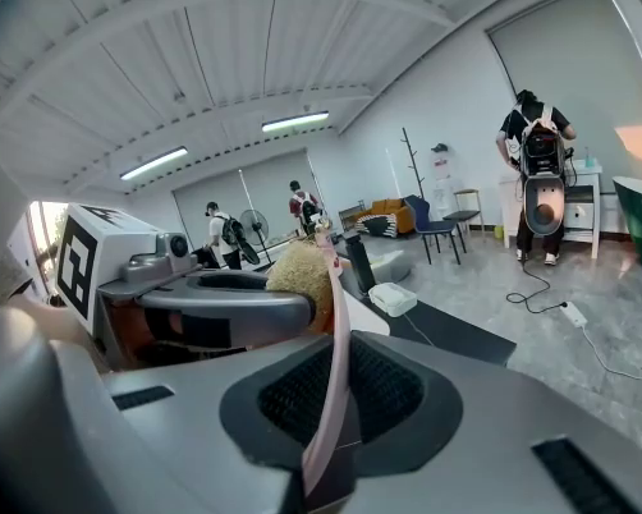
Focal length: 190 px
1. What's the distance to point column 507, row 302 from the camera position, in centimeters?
103 centimeters.
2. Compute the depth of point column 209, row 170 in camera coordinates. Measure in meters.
3.97 meters.
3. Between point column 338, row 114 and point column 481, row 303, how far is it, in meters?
4.47 meters.
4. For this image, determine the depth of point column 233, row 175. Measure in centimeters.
419 centimeters.
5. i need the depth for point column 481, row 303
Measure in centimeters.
117 centimeters.
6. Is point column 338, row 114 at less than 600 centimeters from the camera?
Yes.
